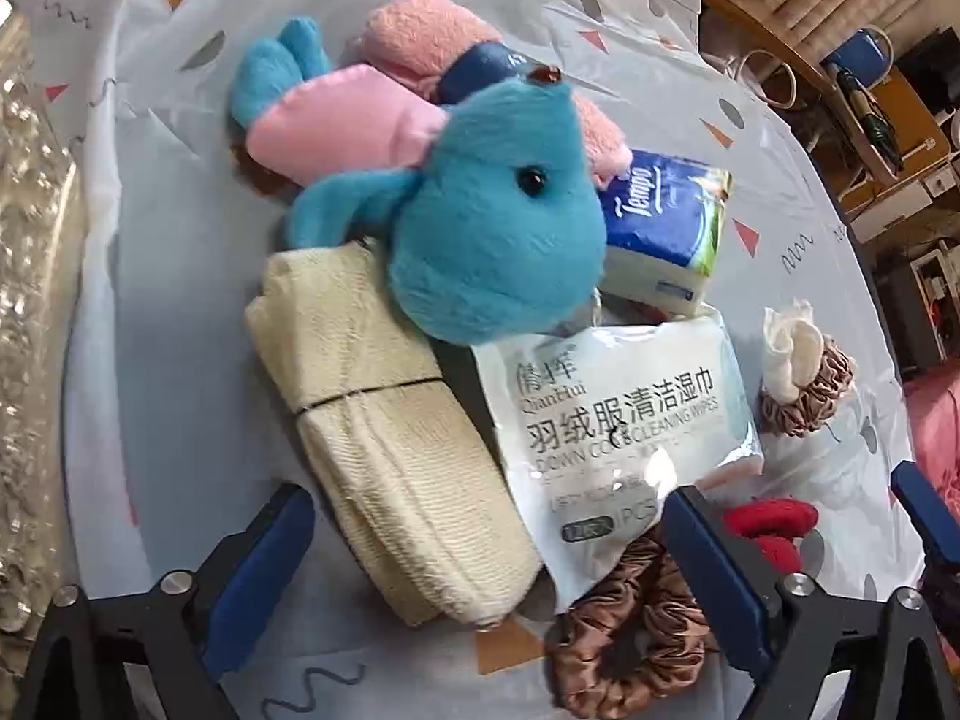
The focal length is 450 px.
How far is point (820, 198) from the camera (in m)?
0.327
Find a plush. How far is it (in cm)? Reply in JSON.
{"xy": [493, 232], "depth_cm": 10.2}
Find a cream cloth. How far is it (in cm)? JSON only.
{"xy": [416, 489], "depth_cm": 10.4}
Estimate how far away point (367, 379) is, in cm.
10.8
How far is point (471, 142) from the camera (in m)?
0.101
